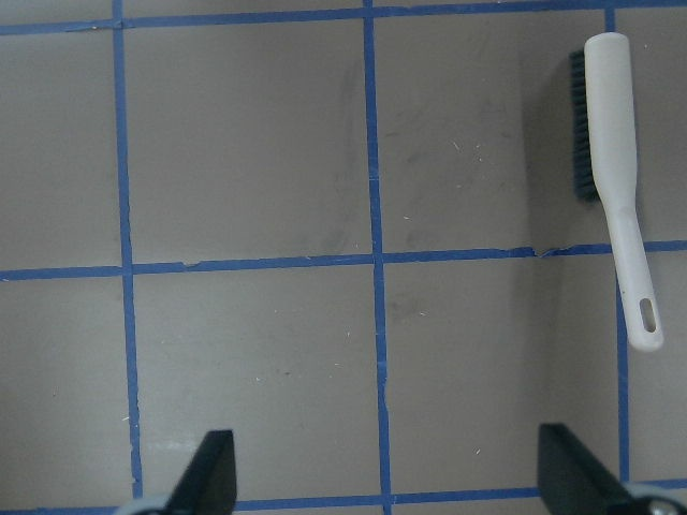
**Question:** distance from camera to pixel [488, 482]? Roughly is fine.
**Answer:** Roughly 49 cm

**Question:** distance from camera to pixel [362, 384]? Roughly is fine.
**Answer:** Roughly 49 cm

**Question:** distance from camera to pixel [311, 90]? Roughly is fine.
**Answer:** Roughly 48 cm

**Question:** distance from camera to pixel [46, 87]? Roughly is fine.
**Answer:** Roughly 48 cm

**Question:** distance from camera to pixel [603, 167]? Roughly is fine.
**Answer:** Roughly 44 cm

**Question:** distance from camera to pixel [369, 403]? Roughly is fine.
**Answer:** Roughly 49 cm

